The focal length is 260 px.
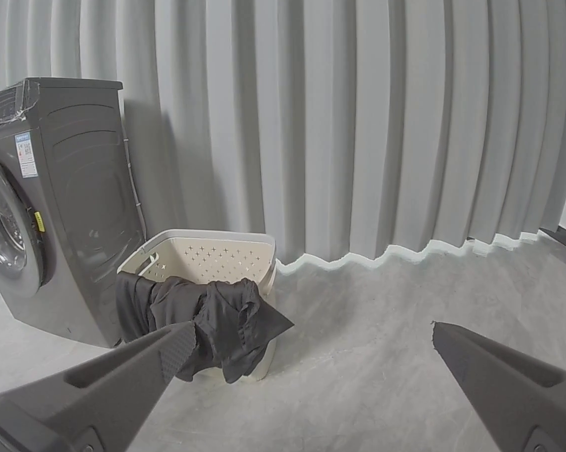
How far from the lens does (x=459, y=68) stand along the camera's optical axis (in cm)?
80.6

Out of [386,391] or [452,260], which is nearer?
[386,391]

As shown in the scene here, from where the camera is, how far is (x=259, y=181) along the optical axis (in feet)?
3.528

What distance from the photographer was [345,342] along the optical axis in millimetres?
781

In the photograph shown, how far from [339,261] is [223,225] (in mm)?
557

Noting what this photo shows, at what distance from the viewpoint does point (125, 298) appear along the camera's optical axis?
1.817 feet

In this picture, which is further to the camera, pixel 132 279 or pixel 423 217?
pixel 423 217

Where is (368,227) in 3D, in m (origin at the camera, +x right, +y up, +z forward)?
(0.374, -0.011, 1.103)

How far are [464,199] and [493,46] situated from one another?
71.7 cm

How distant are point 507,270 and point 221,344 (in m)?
1.256

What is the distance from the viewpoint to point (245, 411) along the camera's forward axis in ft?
1.960

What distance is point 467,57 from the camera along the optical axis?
30.44 inches

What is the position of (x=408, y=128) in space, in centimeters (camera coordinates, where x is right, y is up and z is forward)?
(52.5, 40.5, 95.8)

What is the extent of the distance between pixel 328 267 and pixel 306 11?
3.557ft

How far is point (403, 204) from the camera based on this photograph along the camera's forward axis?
43.12 inches

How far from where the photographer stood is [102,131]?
0.711m

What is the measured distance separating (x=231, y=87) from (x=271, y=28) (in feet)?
0.868

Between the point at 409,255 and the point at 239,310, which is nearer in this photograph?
the point at 239,310

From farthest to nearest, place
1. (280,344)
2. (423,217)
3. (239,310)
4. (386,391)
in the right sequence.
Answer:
(423,217)
(280,344)
(386,391)
(239,310)

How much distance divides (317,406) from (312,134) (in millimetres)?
913

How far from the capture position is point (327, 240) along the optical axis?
3.702 ft

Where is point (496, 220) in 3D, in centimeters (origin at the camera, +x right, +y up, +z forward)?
(107.4, 0.2, 106.1)

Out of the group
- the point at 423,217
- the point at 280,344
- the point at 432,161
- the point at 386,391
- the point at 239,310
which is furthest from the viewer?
the point at 423,217
